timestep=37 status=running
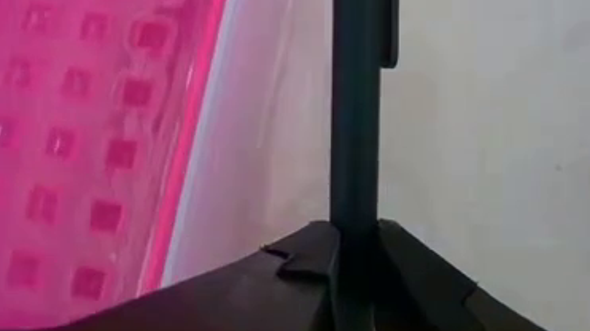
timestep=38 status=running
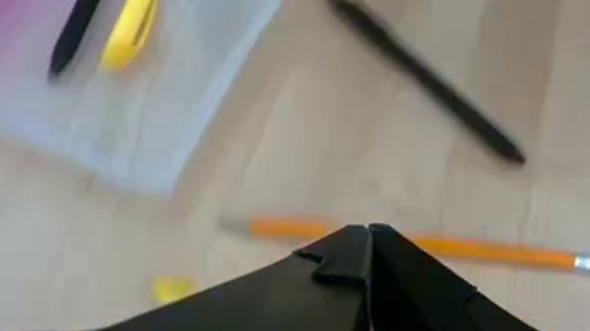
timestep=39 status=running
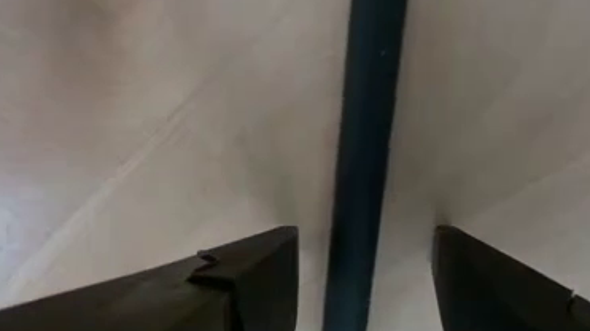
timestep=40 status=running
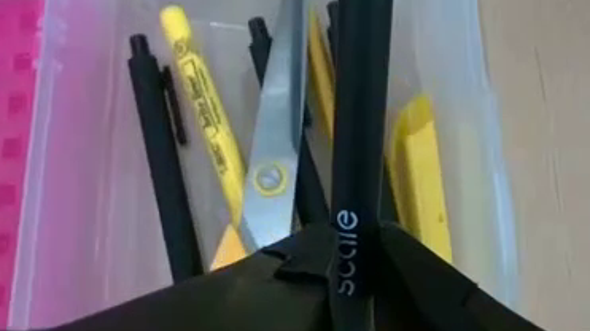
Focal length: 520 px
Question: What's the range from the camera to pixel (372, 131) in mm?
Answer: 90

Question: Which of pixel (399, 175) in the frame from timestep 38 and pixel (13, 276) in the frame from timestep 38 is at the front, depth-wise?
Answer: pixel (13, 276) in the frame from timestep 38

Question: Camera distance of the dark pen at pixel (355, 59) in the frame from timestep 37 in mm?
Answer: 98

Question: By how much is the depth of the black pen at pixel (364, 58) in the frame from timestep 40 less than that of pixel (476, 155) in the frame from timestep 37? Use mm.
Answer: 47

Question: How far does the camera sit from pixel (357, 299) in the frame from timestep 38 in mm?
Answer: 69

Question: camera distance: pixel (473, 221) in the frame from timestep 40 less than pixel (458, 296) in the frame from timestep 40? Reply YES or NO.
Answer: NO

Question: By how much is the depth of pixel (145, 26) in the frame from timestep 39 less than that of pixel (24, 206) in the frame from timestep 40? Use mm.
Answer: 44

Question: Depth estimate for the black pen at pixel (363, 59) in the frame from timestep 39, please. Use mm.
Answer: 94

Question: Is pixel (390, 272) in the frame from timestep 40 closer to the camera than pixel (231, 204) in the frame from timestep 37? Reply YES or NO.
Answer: YES

